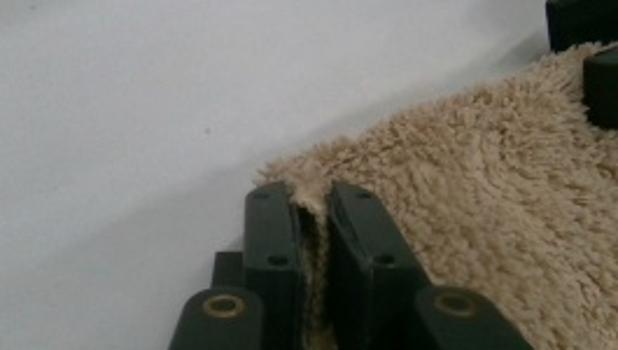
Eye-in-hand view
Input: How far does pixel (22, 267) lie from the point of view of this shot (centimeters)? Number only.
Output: 9.5
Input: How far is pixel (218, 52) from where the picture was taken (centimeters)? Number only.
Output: 13.5
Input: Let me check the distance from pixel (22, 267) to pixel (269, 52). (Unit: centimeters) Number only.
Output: 8.4
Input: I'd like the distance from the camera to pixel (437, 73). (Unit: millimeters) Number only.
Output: 161
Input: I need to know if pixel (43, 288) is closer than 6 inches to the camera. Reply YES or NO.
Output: YES
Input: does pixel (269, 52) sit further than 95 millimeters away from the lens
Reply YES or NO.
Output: YES
